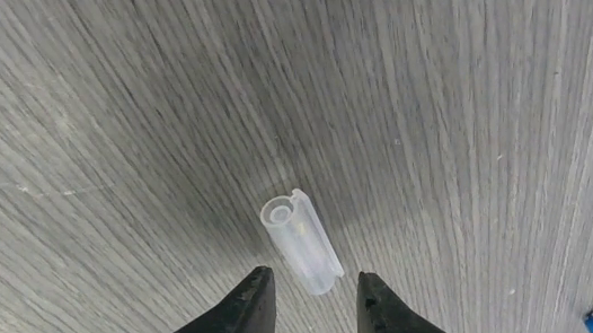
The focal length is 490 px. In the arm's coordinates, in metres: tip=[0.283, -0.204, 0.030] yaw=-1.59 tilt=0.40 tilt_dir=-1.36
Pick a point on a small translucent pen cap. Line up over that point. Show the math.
Small translucent pen cap: at (290, 218)
Spot straight below the gripper: (300, 258)
Gap right in the picture ≈ -0.002 m
Gap up in the picture ≈ 0.017 m
Picture right, in the arm's axes = (cos(yaw), sin(yaw)) = (cos(-1.59), sin(-1.59)) = (-0.019, -1.000)
Picture up, in the arm's axes = (-sin(yaw), cos(yaw)) = (1.000, -0.019)
Move = gap right * picture right + gap up * picture up = -0.002 * (-0.019, -1.000) + 0.017 * (1.000, -0.019) = (0.017, 0.002) m
Goal = tip + move = (0.283, -0.204) + (0.017, 0.002) = (0.300, -0.202) m
Length of the move = sqrt(0.017^2 + 0.002^2) = 0.017 m
Lined up already (within 0.02 m)? 0.017 < 0.02, so yes
